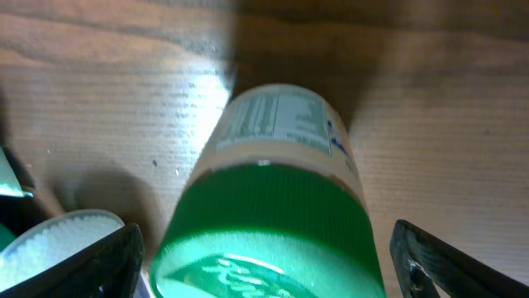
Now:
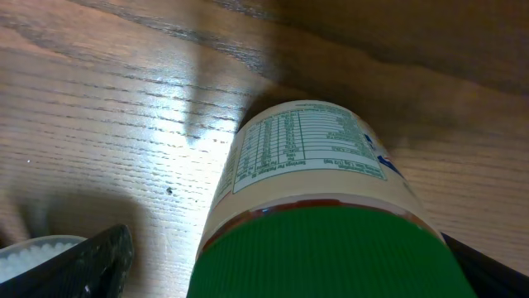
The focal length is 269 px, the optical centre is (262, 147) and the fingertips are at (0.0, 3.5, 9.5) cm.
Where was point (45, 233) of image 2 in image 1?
[75, 207]
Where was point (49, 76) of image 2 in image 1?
[44, 82]
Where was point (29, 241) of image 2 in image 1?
[64, 215]
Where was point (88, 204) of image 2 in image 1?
[99, 182]
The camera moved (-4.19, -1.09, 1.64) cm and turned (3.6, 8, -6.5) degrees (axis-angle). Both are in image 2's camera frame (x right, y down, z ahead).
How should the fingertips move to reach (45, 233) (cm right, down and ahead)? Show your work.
In image 1: (75, 207)
Lens distortion: small
With the camera's turn undone = (75, 207) rotated by (-3.6, -8, 6.5) degrees = (2, 206)
Shift in x = 2 - 45 = -43 px
Pixels from centre = 2 - 262 = -260 px
Depth = (focal length * move right - pixels from centre * move ahead) / shift = (269 * (-4.19) - (-260) * 1.64) / (-43) = (-1127.11 - (-426.4)) / (-43) = -700.71 / (-43) = 16.3 cm
Right of the camera ~ -13.3 cm
Down from the camera ~ 5.3 cm
Offset = (right, down, depth) - fingertips = (-13.3, 5.3, 16.3) - (0.0, 3.5, 9.5) = (-13.3, 1.8, 6.8) cm
Between the fingers? no
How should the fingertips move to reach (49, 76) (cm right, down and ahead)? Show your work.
In image 1: (44, 82)
Lens distortion: small
With the camera's turn undone = (44, 82) rotated by (-3.6, -8, 6.5) degrees = (-12, 63)
Shift in x = -12 - 49 = -61 px
Pixels from centre = -12 - 262 = -274 px
Depth = (focal length * move right - pixels from centre * move ahead) / shift = (269 * (-4.19) - (-274) * 1.64) / (-61) = (-1127.11 - (-449.36)) / (-61) = -677.75 / (-61) = 11.1 cm
Right of the camera = (x - centre x) * depth / focal length = (49 - 262) * 11.1 / 269 = -8.8 cm
Down from the camera = (y - centre y) * depth / focal length = (76 - 147) * 11.1 / 269 = -2.9 cm
Offset = (right, down, depth) - fingertips = (-8.8, -2.9, 11.1) - (0.0, 3.5, 9.5) = (-8.8, -6.4, 1.6) cm
Between the fingers? no
